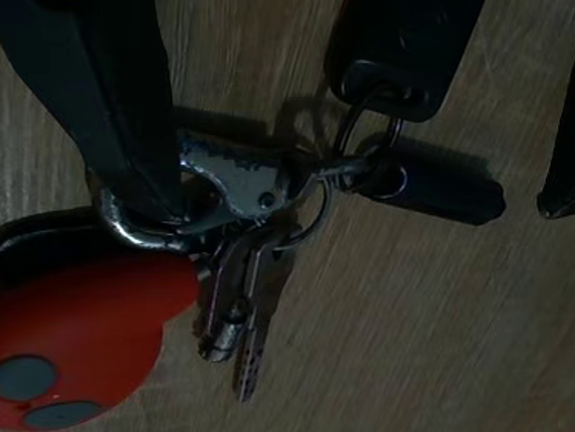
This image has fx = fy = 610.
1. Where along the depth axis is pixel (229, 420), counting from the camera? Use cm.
about 17.7 cm
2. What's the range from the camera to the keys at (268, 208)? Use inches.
about 4.9 in
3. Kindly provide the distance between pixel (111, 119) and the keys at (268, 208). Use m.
about 0.052 m
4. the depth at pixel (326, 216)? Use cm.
about 14.4 cm
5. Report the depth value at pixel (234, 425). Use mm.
about 179 mm
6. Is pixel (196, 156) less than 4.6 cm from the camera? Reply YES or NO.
NO
